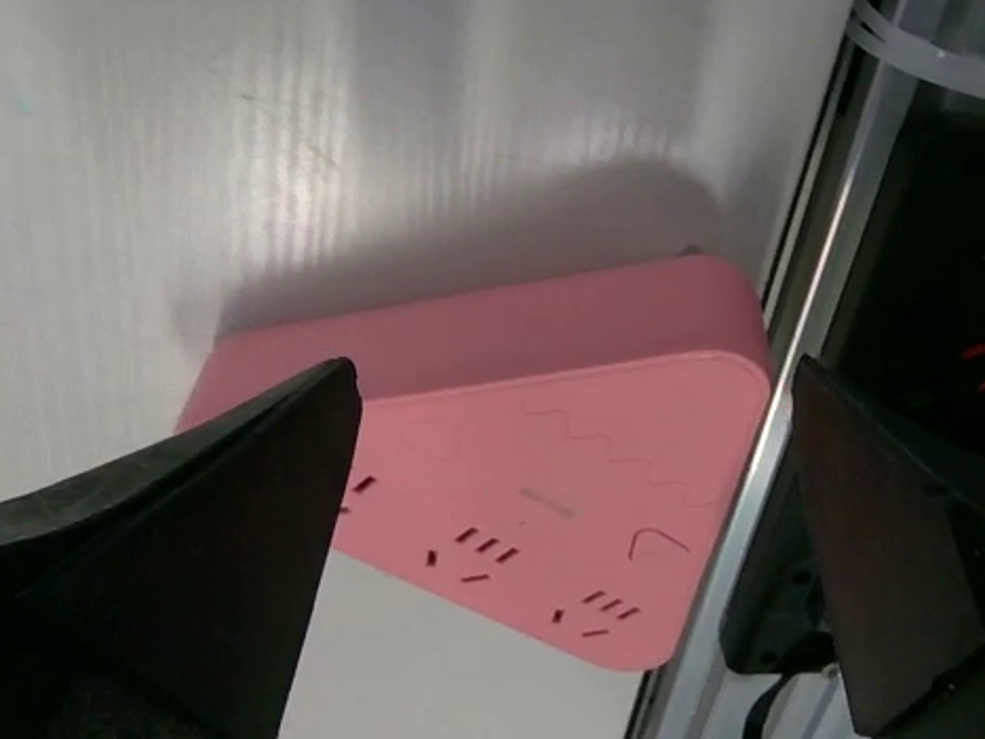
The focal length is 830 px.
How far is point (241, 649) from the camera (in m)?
0.103
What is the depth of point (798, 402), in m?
0.147
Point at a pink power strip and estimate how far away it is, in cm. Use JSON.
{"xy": [557, 431], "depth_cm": 17.9}
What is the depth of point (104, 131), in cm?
17.6
